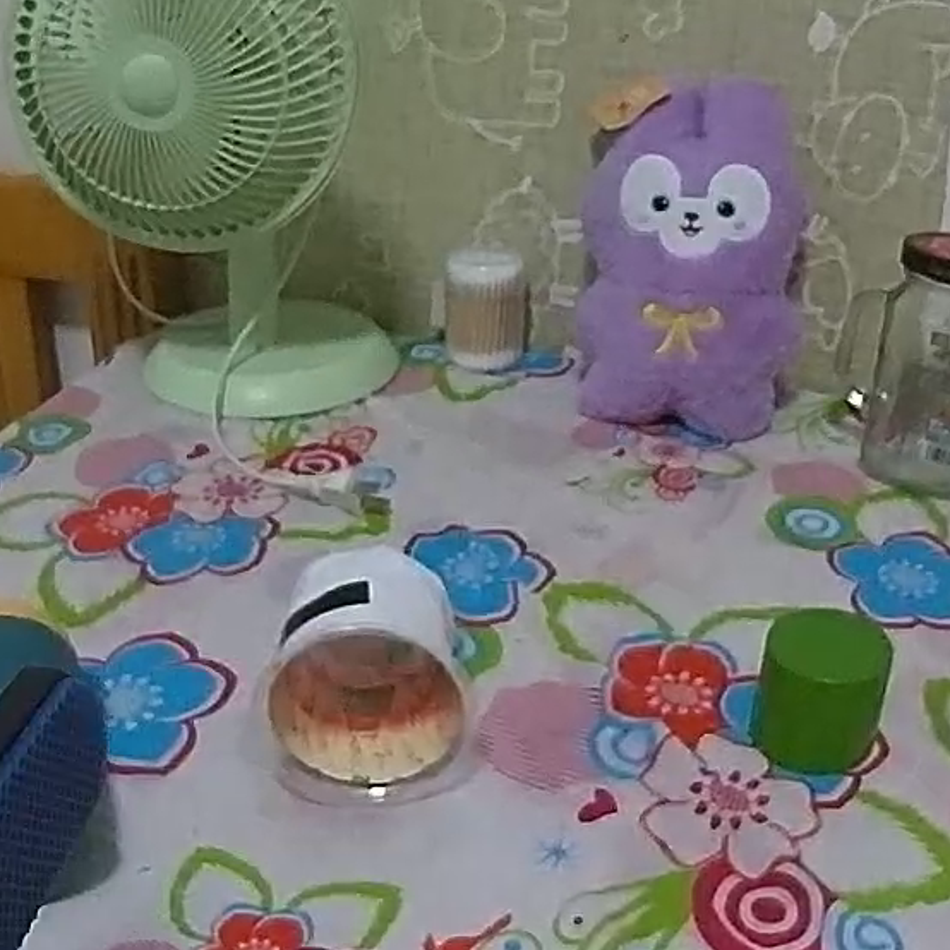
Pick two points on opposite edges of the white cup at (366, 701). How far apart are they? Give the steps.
Real span ≈ 9.2 cm
Endpoints: (340, 552), (383, 796)
Span in the image = √((383 - 340)² + (796 - 552)²) = 248 px
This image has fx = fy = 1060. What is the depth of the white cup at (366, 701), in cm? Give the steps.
Distance from the camera = focal length · real span / span in the image = 1060 · 9.2 / 248 = 39.3 cm
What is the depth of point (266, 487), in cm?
56.7
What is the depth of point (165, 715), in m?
0.388
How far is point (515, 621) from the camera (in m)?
0.467
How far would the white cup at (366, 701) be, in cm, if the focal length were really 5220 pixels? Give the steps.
Distance from the camera = focal length · real span / span in the image = 5220 · 9.2 / 248 = 193.6 cm
